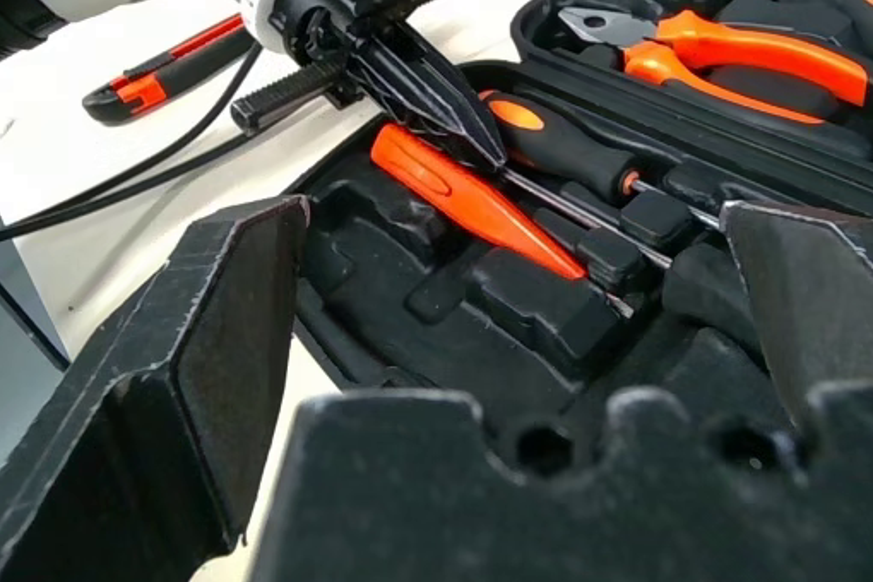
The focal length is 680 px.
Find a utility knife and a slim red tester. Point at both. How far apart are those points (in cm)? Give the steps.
Utility knife: pixel (153, 86), depth ~ 39.9 cm
Slim red tester: pixel (480, 213), depth ~ 24.2 cm
Offset across the image ~ 20.3 cm
Depth offset = 39.9 - 24.2 = 15.7 cm
Straight-line distance = sqrt(offset across the image**2 + depth offset**2) = sqrt(20.3**2 + 15.7**2) = 25.7 cm
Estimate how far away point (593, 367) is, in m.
0.202
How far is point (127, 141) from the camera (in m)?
0.386
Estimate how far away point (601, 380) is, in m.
0.201
